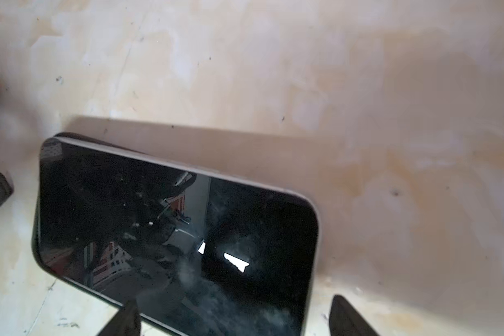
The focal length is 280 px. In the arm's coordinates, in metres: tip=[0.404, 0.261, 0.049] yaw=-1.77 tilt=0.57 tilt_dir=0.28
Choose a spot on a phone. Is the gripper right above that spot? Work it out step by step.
Phone: pixel (190, 240)
Where the gripper would land: (243, 291)
Offset right in the picture ~ -0.023 m
Offset up in the picture ~ 0.019 m
Picture right, in the arm's axes = (cos(yaw), sin(yaw)) = (cos(-1.77), sin(-1.77)) = (-0.198, -0.980)
Picture up, in the arm's axes = (-sin(yaw), cos(yaw)) = (0.980, -0.198)
Move = offset right * picture right + offset up * picture up = -0.023 * (-0.198, -0.980) + 0.019 * (0.980, -0.198) = (0.023, 0.019) m
Goal = tip + move = (0.404, 0.261) + (0.023, 0.019) = (0.427, 0.280) m
Distance to move = sqrt(0.023**2 + 0.019**2) = 0.030 m
Lined up (within 0.02 m)? 0.030 >= 0.02, so no
